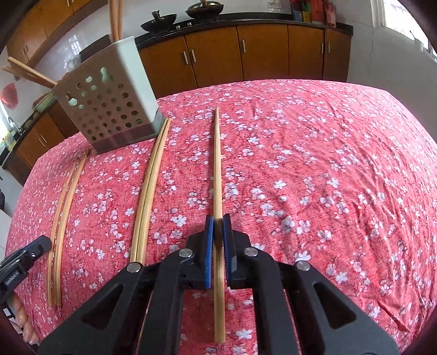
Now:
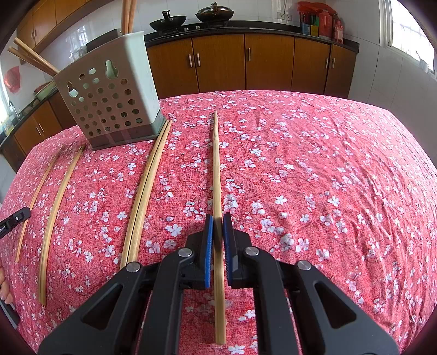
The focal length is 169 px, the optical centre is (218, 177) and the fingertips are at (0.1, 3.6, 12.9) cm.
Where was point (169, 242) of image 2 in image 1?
[175, 232]
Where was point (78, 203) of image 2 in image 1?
[87, 205]
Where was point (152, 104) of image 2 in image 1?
[150, 104]
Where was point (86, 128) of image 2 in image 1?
[89, 133]
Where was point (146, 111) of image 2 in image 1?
[145, 111]
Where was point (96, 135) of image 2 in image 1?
[99, 139]
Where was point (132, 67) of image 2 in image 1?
[127, 71]
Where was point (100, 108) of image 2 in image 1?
[100, 113]
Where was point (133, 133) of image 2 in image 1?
[134, 133]
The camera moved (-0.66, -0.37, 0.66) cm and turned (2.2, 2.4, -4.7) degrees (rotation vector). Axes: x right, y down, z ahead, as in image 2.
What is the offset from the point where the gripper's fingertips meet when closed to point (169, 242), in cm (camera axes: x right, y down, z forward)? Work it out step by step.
In image 1: (175, 232)
Lens distortion: small
Corrected for the turn = (175, 232) rotated by (-2.2, -2.4, 4.7) degrees = (162, 236)
Parallax in x = 162 - 169 = -7 px, too small to triangulate
Depth ~ 12.4 cm
Right of the camera ~ -3.9 cm
Down from the camera ~ 5.2 cm
Offset = (right, down, depth) - fingertips = (-3.9, 5.2, 12.4) - (0.1, 3.6, 12.9) = (-4.0, 1.6, -0.5) cm
Between the fingers? maybe
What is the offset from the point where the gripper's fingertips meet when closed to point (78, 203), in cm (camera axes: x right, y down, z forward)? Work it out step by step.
In image 1: (87, 205)
Lens distortion: too large to triangulate
Depth ~ 15.4 cm
Right of the camera ~ -17.3 cm
Down from the camera ~ 3.2 cm
Offset = (right, down, depth) - fingertips = (-17.3, 3.2, 15.4) - (0.1, 3.6, 12.9) = (-17.4, -0.4, 2.5) cm
Between the fingers? no
